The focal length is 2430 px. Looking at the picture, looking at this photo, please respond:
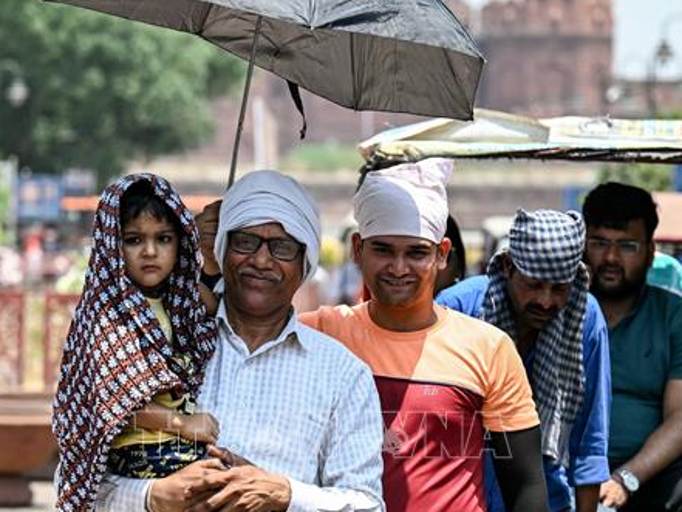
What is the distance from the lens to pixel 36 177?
77.3 m

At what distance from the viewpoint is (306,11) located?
5361 millimetres

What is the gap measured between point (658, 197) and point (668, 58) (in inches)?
1449

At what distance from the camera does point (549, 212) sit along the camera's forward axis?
248 inches

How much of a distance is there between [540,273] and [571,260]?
0.09 meters

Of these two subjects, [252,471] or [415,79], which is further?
[415,79]

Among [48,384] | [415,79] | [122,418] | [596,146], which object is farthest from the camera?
[48,384]

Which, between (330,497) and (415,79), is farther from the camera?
(415,79)

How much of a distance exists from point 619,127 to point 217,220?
2.07 metres

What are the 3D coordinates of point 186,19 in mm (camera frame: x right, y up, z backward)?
(-440, 673, -6896)

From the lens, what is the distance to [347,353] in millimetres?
5175

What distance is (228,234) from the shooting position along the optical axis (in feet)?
17.0

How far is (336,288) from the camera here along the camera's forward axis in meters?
32.5

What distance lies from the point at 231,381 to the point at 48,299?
1776 cm

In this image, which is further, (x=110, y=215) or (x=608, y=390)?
(x=608, y=390)

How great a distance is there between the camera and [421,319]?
18.7ft

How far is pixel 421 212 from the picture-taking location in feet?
18.5

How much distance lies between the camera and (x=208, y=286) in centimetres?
579

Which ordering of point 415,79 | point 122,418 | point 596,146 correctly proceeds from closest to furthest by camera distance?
point 122,418 < point 415,79 < point 596,146

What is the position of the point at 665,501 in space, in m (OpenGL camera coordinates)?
(0.99, -0.75, -7.38)

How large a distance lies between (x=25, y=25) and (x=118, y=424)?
7261 centimetres

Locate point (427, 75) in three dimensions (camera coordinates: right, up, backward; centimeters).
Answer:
(23, 47, -631)

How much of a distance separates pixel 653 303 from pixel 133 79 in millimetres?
72060
